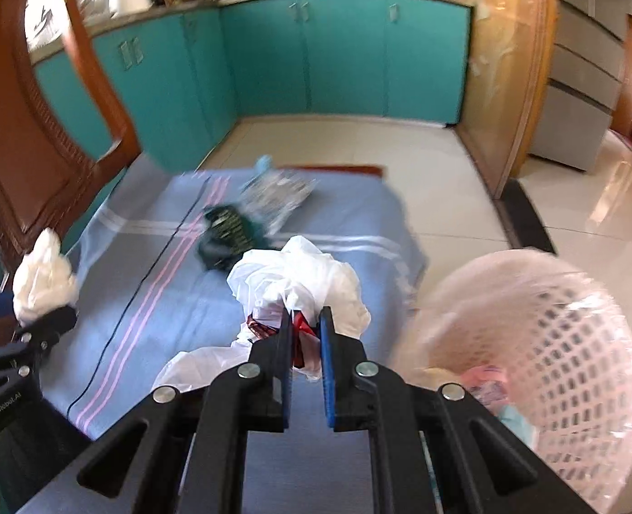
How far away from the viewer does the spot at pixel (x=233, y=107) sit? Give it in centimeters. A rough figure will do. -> Maybe 138cm.
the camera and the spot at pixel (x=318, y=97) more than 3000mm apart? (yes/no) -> no
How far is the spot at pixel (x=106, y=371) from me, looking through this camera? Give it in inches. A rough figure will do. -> I'd estimate 8in.
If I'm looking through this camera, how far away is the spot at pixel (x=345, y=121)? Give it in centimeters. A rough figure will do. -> I'd say 143cm.
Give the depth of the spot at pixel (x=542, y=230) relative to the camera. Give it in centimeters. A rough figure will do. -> Approximately 84cm.
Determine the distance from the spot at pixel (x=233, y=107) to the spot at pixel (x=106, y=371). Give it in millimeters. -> 1543mm
